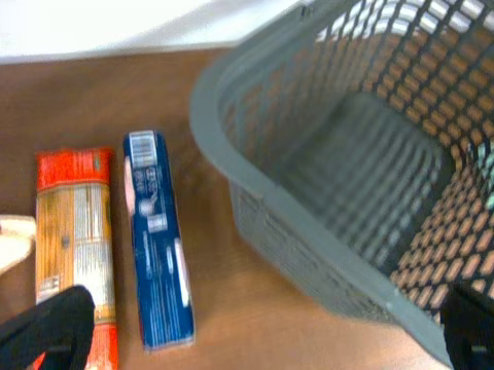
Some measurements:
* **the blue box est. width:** 54 mm.
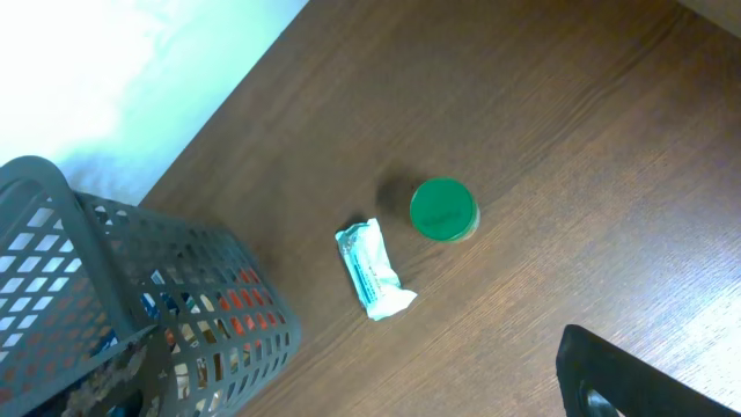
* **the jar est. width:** 70 mm.
